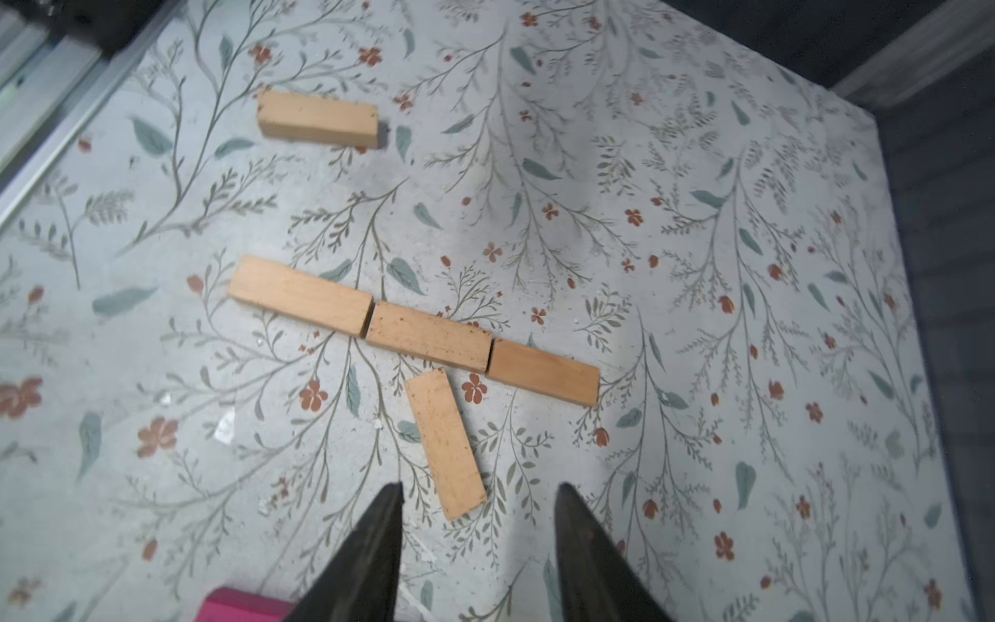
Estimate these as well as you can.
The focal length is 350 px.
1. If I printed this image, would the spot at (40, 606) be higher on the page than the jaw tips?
no
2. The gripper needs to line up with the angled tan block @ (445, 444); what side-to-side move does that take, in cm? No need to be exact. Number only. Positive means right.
-2
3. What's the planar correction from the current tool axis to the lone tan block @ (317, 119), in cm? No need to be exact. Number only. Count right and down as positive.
[-11, -9]
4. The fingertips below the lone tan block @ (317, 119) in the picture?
yes
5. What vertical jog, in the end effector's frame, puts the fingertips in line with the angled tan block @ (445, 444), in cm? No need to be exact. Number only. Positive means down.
7
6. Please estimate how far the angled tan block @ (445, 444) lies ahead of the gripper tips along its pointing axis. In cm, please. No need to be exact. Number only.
8
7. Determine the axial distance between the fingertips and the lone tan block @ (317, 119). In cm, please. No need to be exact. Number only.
20
